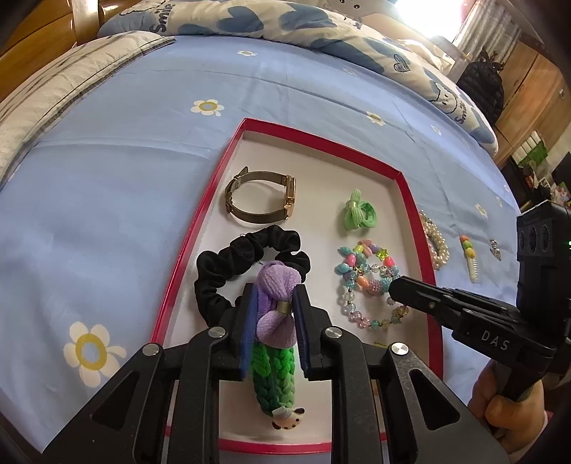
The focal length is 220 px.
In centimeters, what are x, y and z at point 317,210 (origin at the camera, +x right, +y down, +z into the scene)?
(4.0, -2.4, 20.9)

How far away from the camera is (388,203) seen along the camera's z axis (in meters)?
0.246

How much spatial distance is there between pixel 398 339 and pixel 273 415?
0.125m

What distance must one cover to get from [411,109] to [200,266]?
74.3cm

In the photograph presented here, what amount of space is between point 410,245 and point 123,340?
10.83 inches

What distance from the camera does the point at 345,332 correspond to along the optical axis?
0.255 ft

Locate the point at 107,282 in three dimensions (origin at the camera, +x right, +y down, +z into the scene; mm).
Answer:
(-123, 34, 124)

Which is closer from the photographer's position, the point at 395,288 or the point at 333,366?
the point at 333,366

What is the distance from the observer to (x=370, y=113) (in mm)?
377

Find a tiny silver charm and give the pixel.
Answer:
(495,247)

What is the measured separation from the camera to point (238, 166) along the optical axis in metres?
0.212

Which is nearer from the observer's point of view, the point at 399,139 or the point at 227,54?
the point at 399,139

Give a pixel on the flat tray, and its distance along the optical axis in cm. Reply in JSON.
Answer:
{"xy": [403, 186], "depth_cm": 24.3}

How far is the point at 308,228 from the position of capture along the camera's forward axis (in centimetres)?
19.5

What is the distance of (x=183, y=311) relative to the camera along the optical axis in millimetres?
131

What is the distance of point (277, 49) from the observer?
479mm

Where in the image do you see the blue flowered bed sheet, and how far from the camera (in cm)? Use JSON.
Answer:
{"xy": [106, 199], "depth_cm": 15.7}

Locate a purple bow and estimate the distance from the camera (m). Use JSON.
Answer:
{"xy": [273, 302], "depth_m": 0.121}

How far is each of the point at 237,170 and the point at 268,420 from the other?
0.705ft

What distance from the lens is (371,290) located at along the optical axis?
17.4cm
